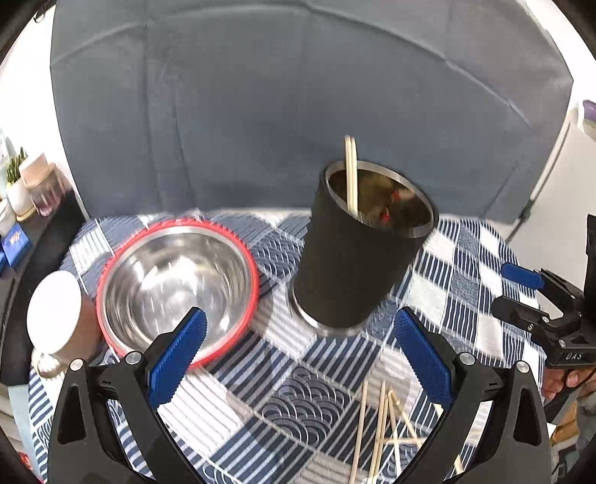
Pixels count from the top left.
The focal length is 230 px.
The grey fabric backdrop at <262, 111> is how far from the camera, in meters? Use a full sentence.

From where the picture was taken, the grey fabric backdrop at <262, 111> is about 0.263 meters away.

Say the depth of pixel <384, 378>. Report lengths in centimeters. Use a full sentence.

Along the camera's viewing axis, pixel <384, 378> is 22.1 centimeters out.

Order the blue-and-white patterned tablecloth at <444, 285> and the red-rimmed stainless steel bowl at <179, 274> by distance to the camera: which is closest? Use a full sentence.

Between the blue-and-white patterned tablecloth at <444, 285> and the red-rimmed stainless steel bowl at <179, 274>, the lens is nearest to the red-rimmed stainless steel bowl.

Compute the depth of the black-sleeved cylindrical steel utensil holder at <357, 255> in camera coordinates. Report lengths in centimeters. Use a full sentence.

The estimated depth of the black-sleeved cylindrical steel utensil holder at <357, 255> from the camera is 16.8 centimeters.

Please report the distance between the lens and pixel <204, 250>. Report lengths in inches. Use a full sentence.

From the lens, pixel <204, 250> is about 10.2 inches away.

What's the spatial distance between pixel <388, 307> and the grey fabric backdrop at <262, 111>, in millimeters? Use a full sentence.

Pixel <388, 307> and the grey fabric backdrop at <262, 111> are 308 millimeters apart.

